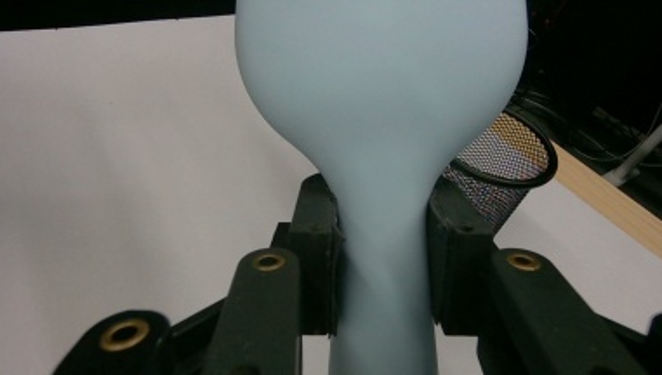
Which sits closer to the camera, pixel (219,66) or pixel (115,98), in this frame?
=> I'd say pixel (115,98).
Estimate how far from the lens pixel (365,330) is.
=> That's 0.088 m.
quick q: pixel (105,214) farther from cam than pixel (195,162)?
=> no
Depth order question: does pixel (120,249) come after pixel (273,296) going away from the camera?
=> yes
Pixel (120,249) is how far from pixel (105,214)?
=> Somewhere around 0.033 m.
